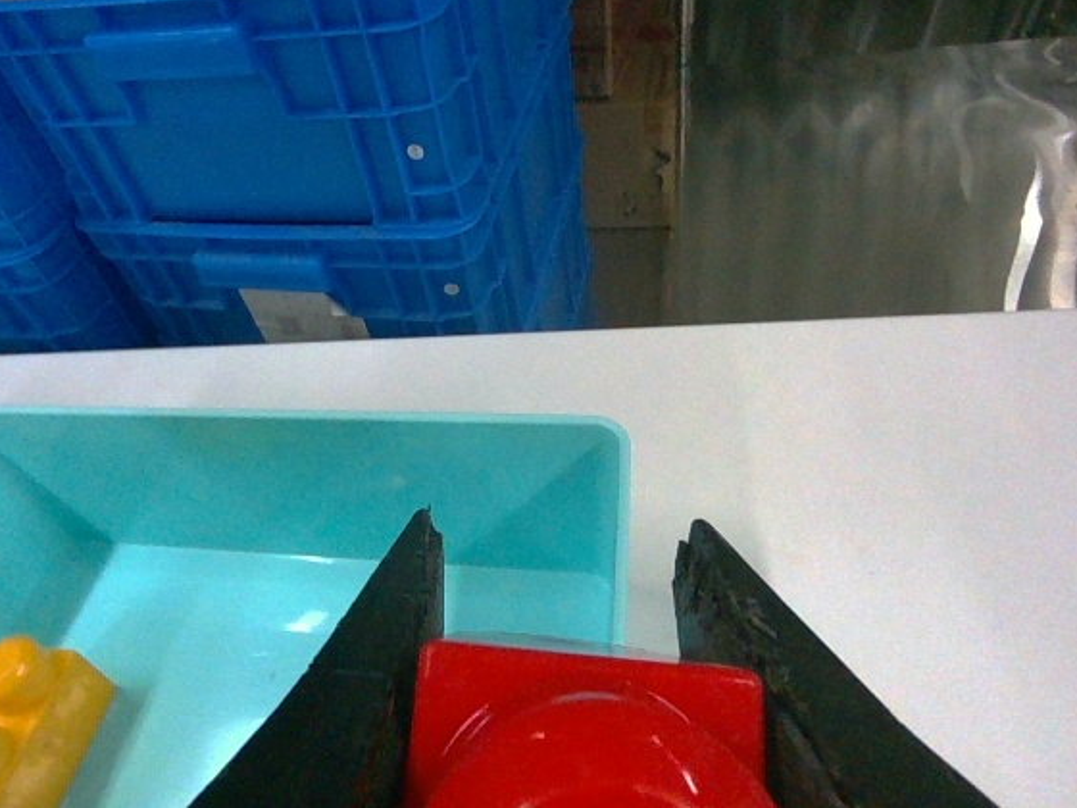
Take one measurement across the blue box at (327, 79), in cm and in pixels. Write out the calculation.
Actual span ≈ 40.0 cm
Edge pixels: (48, 135), (554, 35)
Span in the image = sqrt((554 - 48)^2 + (135 - 35)^2) = 516 px
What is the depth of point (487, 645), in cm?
7.3
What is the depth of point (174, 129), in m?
0.489
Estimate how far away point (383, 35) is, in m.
0.411
